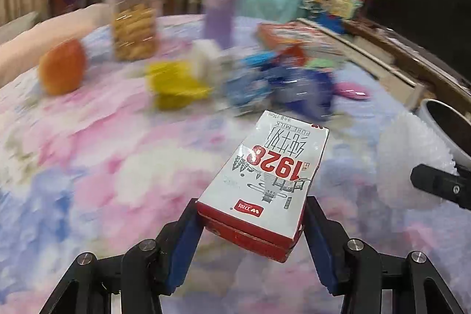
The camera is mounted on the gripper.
What's the grasp width for the milk carton? [cm]
About 4.4 cm, judging by the image.

Find the depth of the pink-and-blue tablecloth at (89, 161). [cm]
I'd say 17.8 cm.

Tell me the distance between the camera and the milk carton. [cm]
11.2 cm or so.

